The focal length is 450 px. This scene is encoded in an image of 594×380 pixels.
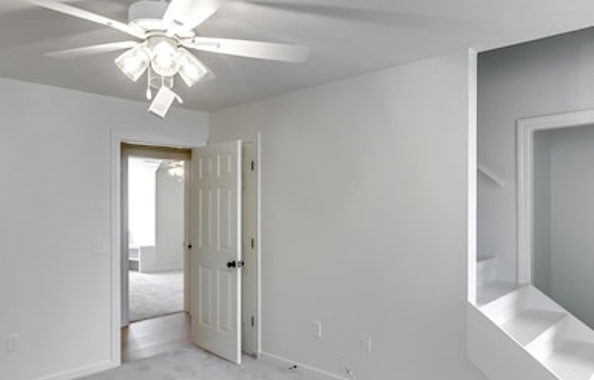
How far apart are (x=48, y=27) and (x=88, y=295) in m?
2.22

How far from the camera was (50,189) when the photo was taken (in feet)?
11.9

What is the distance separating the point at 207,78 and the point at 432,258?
5.90 ft

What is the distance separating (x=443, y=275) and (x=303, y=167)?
1.48 m

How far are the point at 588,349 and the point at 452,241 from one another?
4.36 feet

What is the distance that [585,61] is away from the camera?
3.18 meters

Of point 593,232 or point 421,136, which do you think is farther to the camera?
point 593,232

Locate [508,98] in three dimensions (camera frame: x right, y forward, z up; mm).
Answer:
(1671, 3568, 712)

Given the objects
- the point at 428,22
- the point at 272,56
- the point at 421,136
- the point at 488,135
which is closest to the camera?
the point at 272,56

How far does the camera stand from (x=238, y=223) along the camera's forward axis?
402 centimetres

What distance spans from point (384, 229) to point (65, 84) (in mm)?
2690

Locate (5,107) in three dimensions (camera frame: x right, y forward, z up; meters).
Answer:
(-2.16, 3.48, 0.60)

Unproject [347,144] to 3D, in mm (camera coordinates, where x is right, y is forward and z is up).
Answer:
(395, 3464, 336)

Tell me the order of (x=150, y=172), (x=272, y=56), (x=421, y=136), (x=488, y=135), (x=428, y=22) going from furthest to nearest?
(x=150, y=172), (x=488, y=135), (x=421, y=136), (x=428, y=22), (x=272, y=56)

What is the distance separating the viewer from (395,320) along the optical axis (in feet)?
10.2

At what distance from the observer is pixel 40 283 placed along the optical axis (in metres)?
3.54

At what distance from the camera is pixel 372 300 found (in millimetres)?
3245

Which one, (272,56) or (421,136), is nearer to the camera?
(272,56)

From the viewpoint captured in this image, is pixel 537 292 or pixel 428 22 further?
pixel 537 292

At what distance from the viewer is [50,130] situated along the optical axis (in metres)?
3.67

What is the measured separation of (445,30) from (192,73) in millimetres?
1421

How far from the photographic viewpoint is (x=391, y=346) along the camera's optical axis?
311cm

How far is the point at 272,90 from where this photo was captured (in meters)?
3.81
